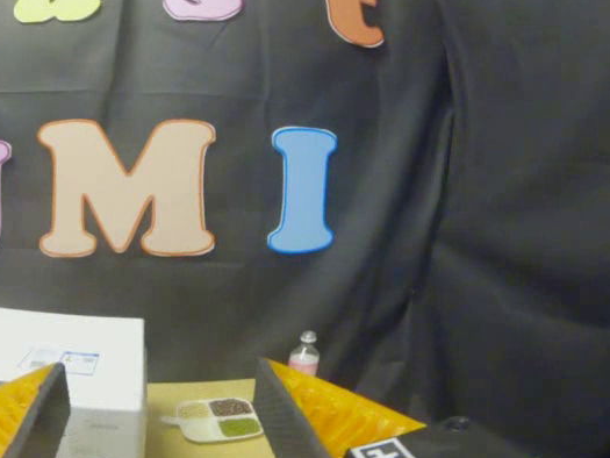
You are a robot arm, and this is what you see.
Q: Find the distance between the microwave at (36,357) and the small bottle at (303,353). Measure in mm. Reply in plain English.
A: The estimated distance from the small bottle at (303,353) to the microwave at (36,357) is 515 millimeters.
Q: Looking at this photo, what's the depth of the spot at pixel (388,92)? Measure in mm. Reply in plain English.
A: The distance from the camera to the spot at pixel (388,92) comes out to 921 millimeters.
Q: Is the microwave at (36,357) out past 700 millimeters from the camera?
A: No
